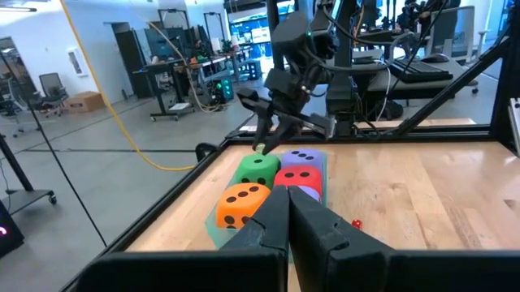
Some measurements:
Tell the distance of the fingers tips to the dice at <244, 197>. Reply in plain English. Looks like 31.9 centimeters.
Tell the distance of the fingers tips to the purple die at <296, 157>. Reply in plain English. Looks like 42.3 centimeters.
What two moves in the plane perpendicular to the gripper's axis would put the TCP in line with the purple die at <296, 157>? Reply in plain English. It's 5.8 centimeters right and 14.1 centimeters down in the gripper's frame.
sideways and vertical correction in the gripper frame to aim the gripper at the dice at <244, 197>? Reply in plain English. To line the gripper up with the dice at <244, 197> in its own frame, it should move 3.9 centimeters left and 16.1 centimeters down.
